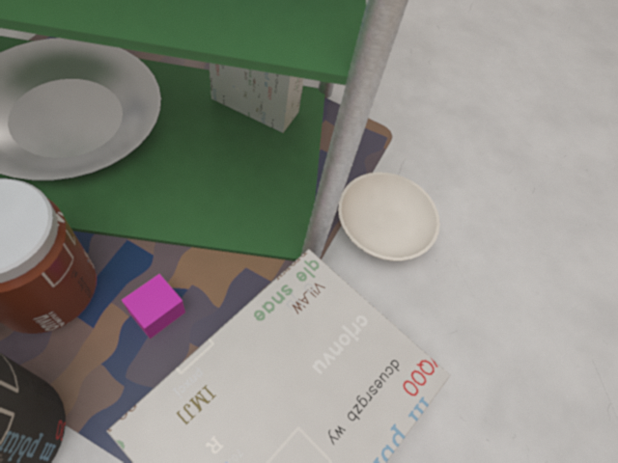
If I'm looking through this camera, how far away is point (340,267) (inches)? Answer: 17.6 inches
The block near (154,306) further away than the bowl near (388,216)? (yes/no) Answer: no
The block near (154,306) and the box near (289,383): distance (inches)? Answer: 5.1 inches
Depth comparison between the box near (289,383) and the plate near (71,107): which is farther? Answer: the plate
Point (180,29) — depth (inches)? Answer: 9.9 inches
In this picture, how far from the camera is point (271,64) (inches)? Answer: 9.7 inches
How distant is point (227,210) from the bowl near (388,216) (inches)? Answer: 6.5 inches
